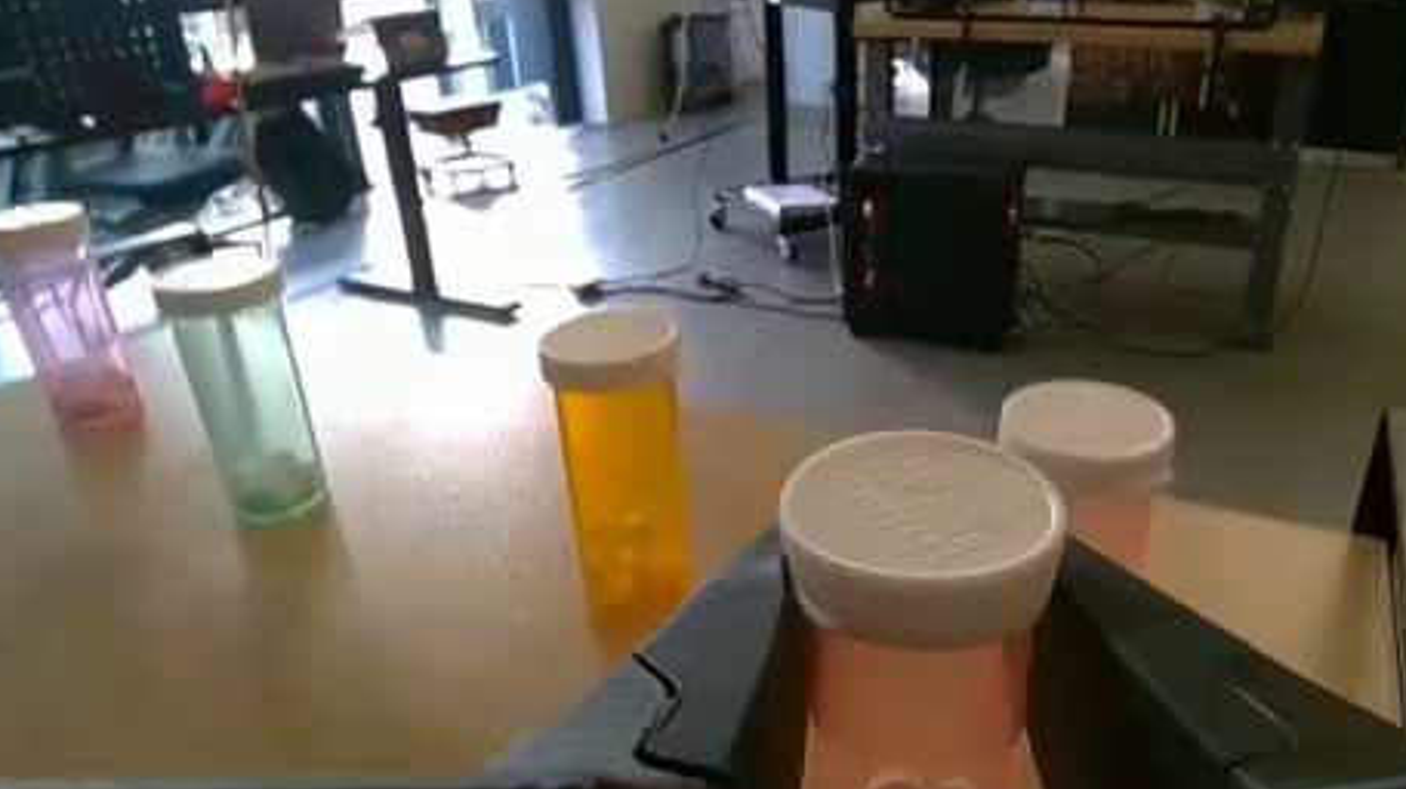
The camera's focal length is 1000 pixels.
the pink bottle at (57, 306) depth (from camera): 10.9 inches
